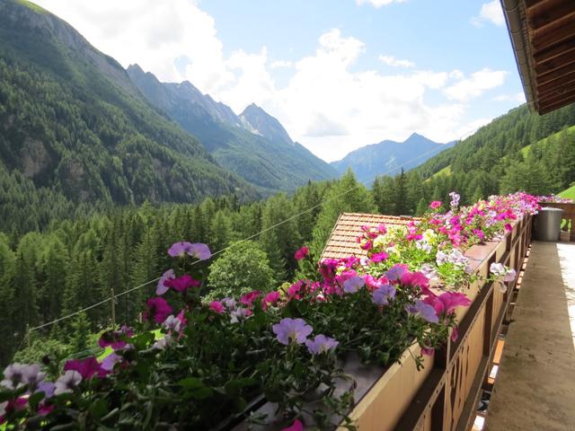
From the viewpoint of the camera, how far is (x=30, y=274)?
46.0 meters

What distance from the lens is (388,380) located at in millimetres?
927

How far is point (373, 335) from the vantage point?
1003 mm

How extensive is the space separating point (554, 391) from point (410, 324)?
7.21ft

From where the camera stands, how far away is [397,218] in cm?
877

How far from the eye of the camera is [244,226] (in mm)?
55750

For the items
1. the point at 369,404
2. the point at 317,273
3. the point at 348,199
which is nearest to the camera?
the point at 369,404

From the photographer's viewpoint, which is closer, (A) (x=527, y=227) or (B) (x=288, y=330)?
(B) (x=288, y=330)

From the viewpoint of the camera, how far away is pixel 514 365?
2.94m

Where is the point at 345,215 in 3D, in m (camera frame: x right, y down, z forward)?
(1.29, 0.01, 9.22)

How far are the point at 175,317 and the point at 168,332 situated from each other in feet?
0.18

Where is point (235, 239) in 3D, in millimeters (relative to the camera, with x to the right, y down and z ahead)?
(-6275, 2892, 50125)

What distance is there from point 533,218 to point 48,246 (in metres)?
56.3

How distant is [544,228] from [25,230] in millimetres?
90301

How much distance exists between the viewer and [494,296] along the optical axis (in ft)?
9.64

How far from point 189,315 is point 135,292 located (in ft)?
158

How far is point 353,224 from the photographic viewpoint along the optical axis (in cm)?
851

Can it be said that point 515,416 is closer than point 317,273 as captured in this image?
No

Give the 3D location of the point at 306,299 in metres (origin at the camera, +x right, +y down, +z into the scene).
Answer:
(0.05, 0.23, 1.14)

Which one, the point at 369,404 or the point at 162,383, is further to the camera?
the point at 369,404

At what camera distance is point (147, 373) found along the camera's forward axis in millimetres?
683

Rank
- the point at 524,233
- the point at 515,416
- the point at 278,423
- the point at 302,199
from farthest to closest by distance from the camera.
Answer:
the point at 302,199, the point at 524,233, the point at 515,416, the point at 278,423

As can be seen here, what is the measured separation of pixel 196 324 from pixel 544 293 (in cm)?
483
